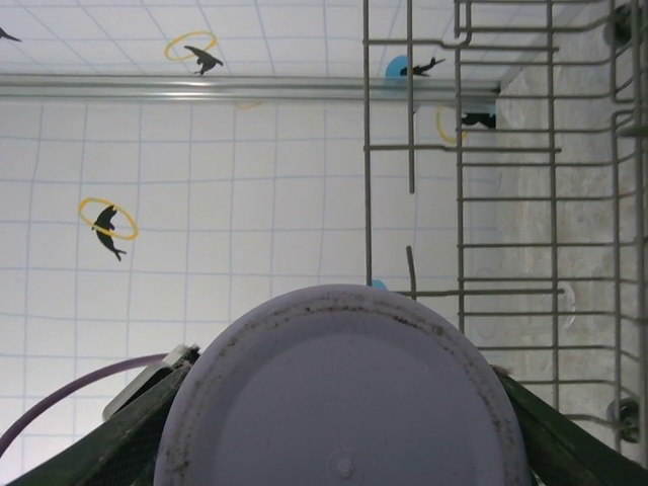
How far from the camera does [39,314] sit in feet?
2.231

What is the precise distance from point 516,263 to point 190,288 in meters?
0.527

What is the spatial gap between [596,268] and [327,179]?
431mm

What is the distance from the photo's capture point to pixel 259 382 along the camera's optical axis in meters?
0.074

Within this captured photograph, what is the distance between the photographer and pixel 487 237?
0.697m

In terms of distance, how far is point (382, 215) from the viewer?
698mm

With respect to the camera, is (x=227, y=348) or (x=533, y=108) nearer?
(x=227, y=348)

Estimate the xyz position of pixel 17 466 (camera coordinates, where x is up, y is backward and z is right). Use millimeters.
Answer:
(-377, -666, -525)

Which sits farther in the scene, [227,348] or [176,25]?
[176,25]

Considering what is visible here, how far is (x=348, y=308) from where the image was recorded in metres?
0.075

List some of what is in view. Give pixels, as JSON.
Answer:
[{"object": "rack", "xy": [506, 244]}]

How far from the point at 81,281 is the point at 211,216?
25.3cm

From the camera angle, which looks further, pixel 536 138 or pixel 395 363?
pixel 536 138

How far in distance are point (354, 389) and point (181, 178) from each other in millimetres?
691

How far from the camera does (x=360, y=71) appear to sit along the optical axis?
0.656 m

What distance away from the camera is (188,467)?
70 mm

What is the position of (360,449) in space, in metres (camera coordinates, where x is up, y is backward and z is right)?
(-0.037, -0.072, 0.006)

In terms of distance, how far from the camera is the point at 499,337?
0.625 m
